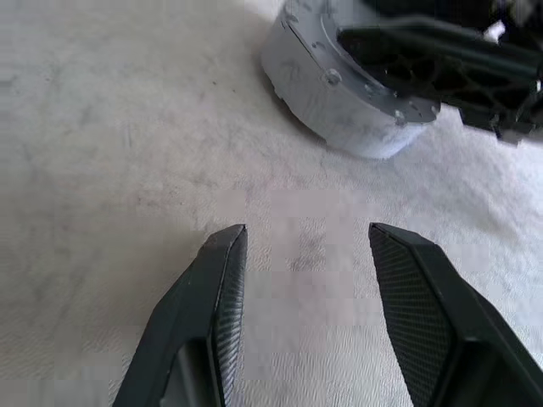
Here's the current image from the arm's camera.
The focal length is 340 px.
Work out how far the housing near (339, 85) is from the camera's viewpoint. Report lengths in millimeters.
About 133 millimeters.
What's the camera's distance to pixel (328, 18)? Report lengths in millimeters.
About 145 millimeters.
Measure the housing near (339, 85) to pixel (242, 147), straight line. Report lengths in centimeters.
About 4.7 centimeters.
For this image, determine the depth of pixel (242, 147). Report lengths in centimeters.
About 13.2 centimeters.
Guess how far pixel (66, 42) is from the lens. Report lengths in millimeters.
About 116 millimeters.
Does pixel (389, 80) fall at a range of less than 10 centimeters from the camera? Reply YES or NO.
NO.
